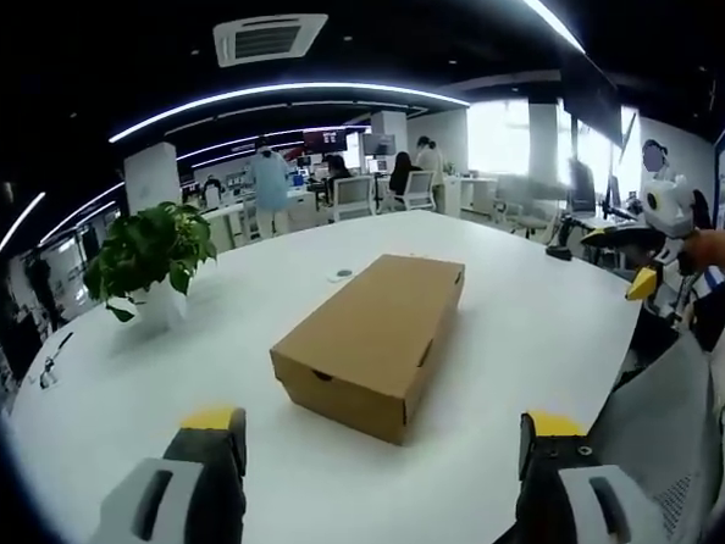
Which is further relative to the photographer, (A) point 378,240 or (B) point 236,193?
(B) point 236,193

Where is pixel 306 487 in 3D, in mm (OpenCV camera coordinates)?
(-62, 211, 186)

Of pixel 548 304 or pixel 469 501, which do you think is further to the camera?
pixel 548 304

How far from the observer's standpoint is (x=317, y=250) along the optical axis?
0.85 m

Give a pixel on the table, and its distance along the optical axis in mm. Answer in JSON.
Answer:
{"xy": [519, 331], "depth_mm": 370}

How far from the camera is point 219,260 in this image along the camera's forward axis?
3.008ft

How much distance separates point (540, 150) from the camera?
334.5cm

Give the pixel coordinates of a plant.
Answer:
(149, 251)

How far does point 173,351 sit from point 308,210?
2779 mm

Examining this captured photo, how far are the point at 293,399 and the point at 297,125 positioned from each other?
265.30 inches

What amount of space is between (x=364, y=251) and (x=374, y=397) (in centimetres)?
61.4

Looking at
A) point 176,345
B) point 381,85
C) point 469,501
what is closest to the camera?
point 469,501

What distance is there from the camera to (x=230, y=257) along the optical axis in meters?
0.92

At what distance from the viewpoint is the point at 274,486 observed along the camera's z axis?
7.29 inches

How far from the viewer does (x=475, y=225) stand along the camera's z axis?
3.376 feet

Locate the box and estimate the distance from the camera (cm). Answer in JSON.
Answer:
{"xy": [370, 339], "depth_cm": 26.1}

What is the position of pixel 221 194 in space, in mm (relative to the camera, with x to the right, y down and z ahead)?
(-2965, -1669, 4655)

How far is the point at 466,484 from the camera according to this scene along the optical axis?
16.8 cm

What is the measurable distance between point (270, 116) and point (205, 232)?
224.63 inches

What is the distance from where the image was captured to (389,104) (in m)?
4.91
